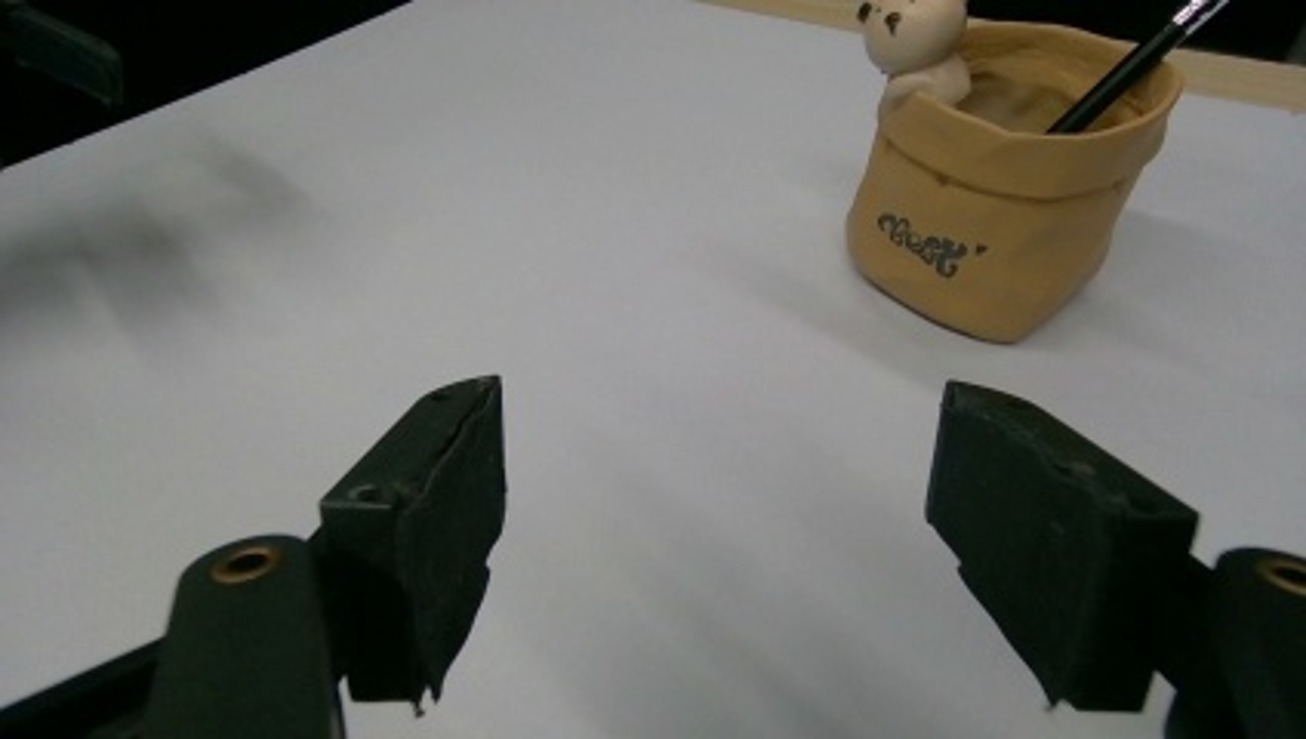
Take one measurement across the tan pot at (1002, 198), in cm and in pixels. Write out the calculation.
True size ≈ 7.5 cm
Opposite edges: (886, 108), (1114, 223)
Apparent size = √((1114 - 886)² + (223 - 108)²) = 255 px
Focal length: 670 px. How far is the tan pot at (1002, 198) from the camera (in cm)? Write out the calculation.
Depth = focal length · true size / apparent size = 670 · 7.5 / 255 = 19.7 cm
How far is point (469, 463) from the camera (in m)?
0.084
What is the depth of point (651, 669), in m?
0.171
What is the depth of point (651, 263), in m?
0.284
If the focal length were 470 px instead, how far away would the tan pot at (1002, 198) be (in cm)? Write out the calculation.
Depth = focal length · true size / apparent size = 470 · 7.5 / 255 = 13.8 cm
